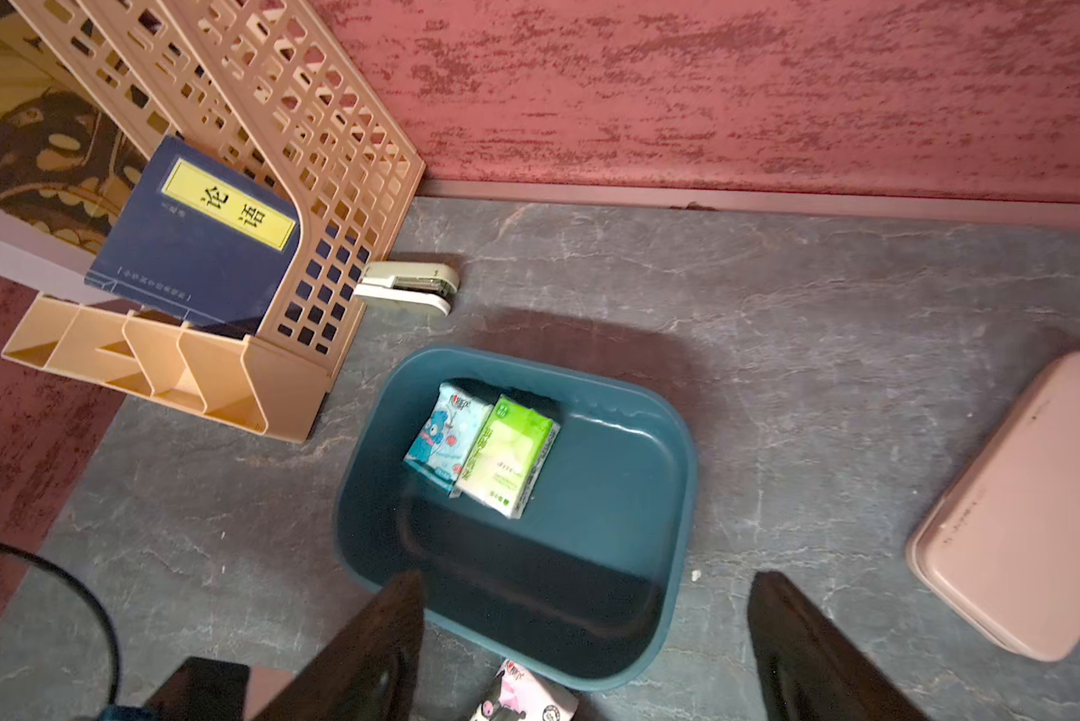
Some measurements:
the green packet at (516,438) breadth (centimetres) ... 5
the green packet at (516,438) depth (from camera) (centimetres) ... 33
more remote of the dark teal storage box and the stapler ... stapler
